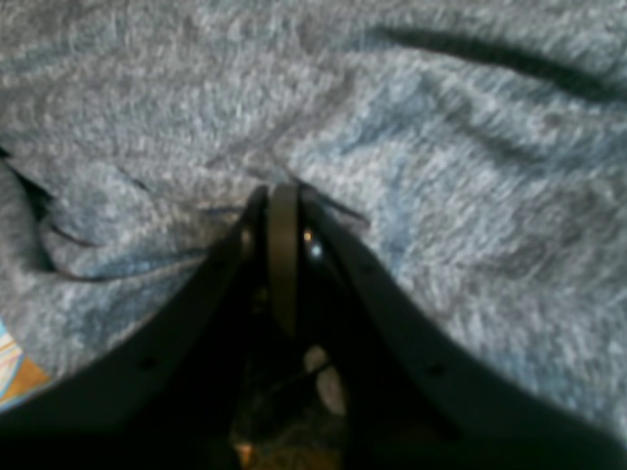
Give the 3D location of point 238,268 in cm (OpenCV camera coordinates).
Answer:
(-1.7, 0.8, 8.0)

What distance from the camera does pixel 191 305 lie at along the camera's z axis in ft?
0.228

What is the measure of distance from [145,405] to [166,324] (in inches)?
0.72

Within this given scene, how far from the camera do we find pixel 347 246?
0.087m

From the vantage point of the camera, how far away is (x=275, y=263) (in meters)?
0.094

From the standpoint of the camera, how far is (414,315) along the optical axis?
6.9cm

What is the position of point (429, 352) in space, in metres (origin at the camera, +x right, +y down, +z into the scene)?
(0.019, 0.020, 0.062)

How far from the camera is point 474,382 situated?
0.056 meters

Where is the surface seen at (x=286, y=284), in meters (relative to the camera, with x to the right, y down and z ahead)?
(-0.007, 0.013, 0.095)

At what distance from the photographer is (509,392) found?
0.177 ft

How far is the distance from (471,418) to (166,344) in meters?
0.048

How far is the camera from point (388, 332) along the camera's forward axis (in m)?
0.065

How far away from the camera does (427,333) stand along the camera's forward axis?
6.5 centimetres

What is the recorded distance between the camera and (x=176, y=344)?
6.0cm

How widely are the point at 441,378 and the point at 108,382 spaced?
0.051 meters
